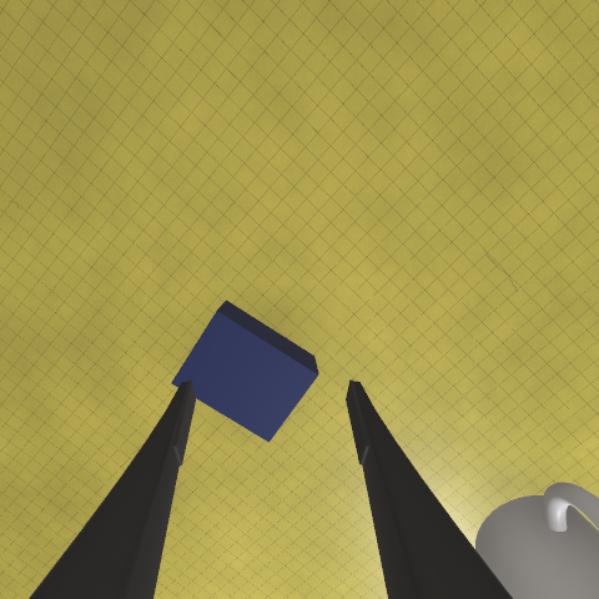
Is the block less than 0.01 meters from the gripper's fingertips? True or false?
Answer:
False
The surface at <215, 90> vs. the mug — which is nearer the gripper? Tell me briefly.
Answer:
The surface at <215, 90> — that one's closer.
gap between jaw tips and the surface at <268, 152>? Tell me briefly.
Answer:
roughly 0.113 meters
